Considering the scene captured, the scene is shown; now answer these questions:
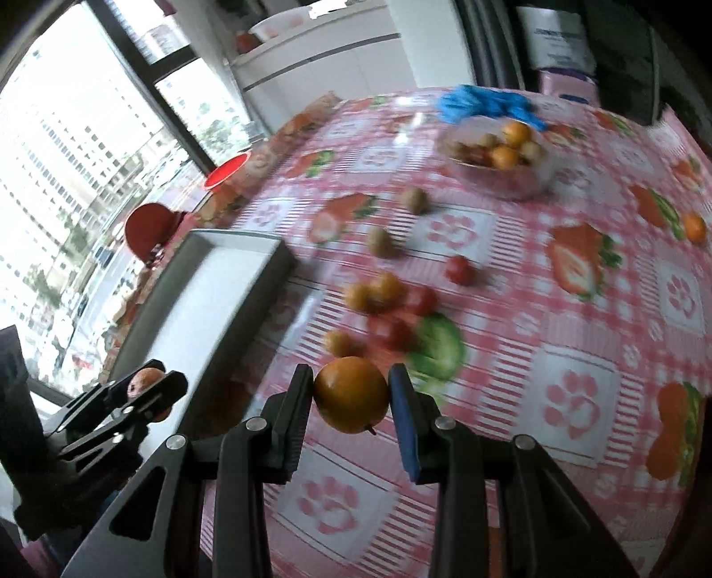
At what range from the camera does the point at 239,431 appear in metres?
0.070

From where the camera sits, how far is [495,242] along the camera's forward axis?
207 mm

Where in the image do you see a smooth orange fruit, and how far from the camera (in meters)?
(352, 395), 0.105 meters

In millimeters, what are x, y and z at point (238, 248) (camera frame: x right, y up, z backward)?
(-144, 72, -331)

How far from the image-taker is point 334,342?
19.6 centimetres

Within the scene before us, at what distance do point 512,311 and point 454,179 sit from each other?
168 mm

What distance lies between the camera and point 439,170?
280 mm

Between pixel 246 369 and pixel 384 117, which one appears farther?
pixel 384 117

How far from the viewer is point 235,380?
0.233 metres

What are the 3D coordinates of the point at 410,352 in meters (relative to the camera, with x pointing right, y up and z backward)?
(0.043, -0.034, -0.189)

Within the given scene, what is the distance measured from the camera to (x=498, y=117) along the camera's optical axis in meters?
0.305

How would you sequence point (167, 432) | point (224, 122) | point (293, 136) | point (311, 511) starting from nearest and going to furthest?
point (311, 511) < point (167, 432) < point (293, 136) < point (224, 122)

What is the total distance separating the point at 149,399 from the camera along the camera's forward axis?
12.1cm

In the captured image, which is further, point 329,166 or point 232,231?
point 329,166

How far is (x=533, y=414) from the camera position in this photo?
0.134 meters

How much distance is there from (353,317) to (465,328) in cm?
8.8

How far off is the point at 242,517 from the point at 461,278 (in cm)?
19.3

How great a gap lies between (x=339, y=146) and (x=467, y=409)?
422 mm

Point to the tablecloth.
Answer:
(579, 400)
